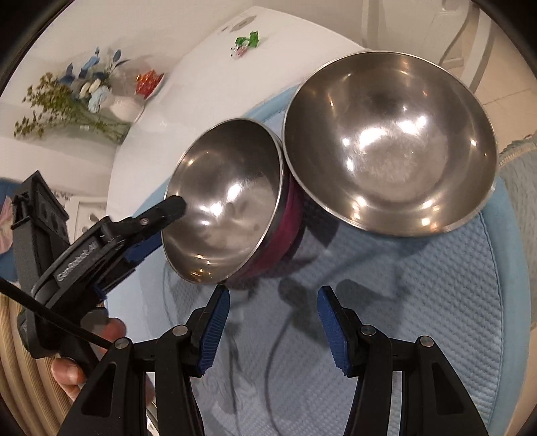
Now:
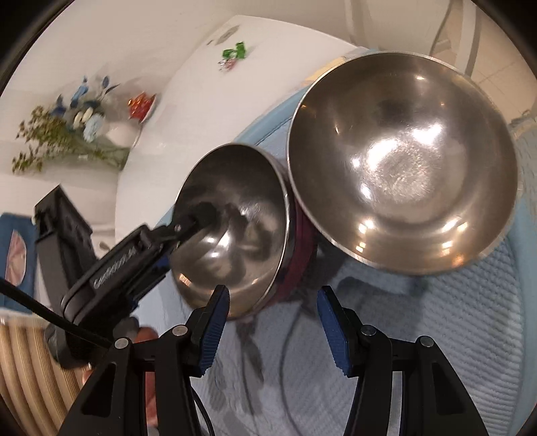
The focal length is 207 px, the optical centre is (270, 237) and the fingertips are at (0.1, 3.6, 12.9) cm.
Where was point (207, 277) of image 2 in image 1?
[196, 243]
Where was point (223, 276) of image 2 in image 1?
[212, 244]
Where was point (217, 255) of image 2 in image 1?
[208, 223]
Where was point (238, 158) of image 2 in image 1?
[239, 133]
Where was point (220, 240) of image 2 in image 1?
[212, 209]
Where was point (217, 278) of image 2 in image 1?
[206, 245]
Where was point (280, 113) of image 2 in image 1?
[283, 99]
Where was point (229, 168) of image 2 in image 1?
[226, 142]
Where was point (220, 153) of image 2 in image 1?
[221, 129]
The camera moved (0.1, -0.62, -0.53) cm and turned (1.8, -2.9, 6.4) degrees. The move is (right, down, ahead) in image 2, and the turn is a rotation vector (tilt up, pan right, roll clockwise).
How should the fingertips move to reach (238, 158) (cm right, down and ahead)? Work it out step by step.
Match in image 1: (239, 133)
Lens distortion: noticeable, but triangulation still works here
With the camera's turn undone = (239, 133) rotated by (-1.8, 2.9, -6.4) degrees = (239, 145)
Disparity in y = 145 − 158 = -13 px
Pixels from centre = 145 − 237 = -92 px
Depth = (focal length × move down − pixels from centre × move ahead) ÷ disparity = (207 × (-0.62) − (-92) × (-0.53)) ÷ (-13) = (-128.34 − 48.76) ÷ (-13) = -177.1 ÷ (-13) = 13.6 cm
Right of the camera ≈ -2.2 cm
Down from the camera ≈ -5.6 cm
From the fingertips = (right, down, depth) − fingertips = (-2.2, -5.6, 13.6) − (0.1, 3.6, 12.9) = (-2.3, -9.2, 0.7) cm
Between the fingers? no
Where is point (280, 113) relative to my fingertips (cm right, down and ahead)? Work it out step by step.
Match in image 1: (283, 99)
Lens distortion: too large to triangulate
Depth by eye ≈ 18.0 cm
Right of the camera ≈ 1.0 cm
Down from the camera ≈ -12.4 cm
From the fingertips = (right, down, depth) − fingertips = (1.0, -12.4, 18.0) − (0.1, 3.6, 12.9) = (0.9, -16.0, 5.1) cm
Between the fingers? no
